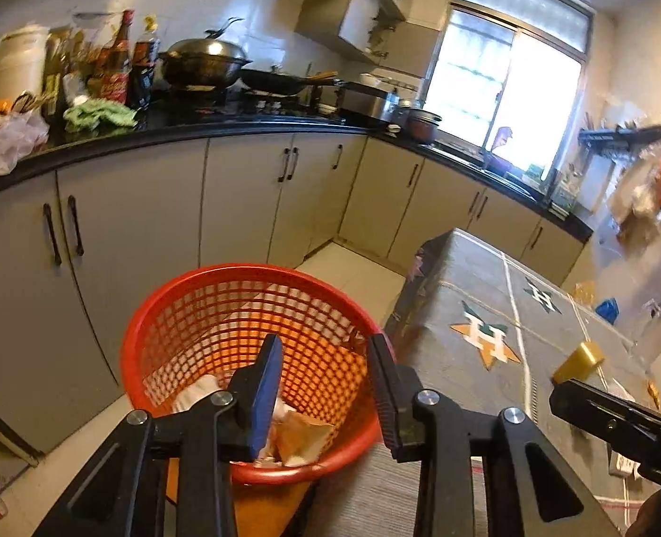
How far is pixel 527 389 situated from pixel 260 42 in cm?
166.7

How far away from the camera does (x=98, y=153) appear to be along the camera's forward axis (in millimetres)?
375

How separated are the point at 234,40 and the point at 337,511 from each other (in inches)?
60.95

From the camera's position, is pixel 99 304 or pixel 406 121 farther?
pixel 406 121

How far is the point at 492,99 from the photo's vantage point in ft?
5.387

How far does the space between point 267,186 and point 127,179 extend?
542 millimetres

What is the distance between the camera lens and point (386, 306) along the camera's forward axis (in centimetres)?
151.5

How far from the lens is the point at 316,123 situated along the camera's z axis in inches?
40.57

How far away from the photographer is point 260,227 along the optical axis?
1.044 m

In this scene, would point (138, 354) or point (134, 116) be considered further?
point (134, 116)

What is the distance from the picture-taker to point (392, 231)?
1.710 m

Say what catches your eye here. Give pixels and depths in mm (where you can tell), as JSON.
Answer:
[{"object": "green cloth", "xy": [98, 115], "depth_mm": 391}, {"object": "red mesh basket", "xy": [252, 311]}, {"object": "lidded wok", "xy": [204, 63], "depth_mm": 663}, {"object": "black counter", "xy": [214, 130], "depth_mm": 617}, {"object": "white wad", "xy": [198, 392]}]

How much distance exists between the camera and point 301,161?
107.2 cm

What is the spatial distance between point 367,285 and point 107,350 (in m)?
1.321

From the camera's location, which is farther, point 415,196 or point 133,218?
point 415,196

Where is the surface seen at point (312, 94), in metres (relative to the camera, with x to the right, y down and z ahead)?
(-0.107, -1.047, 1.524)

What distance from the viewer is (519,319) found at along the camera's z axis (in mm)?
352

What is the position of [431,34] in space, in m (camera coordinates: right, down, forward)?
(0.734, -1.679, 1.489)
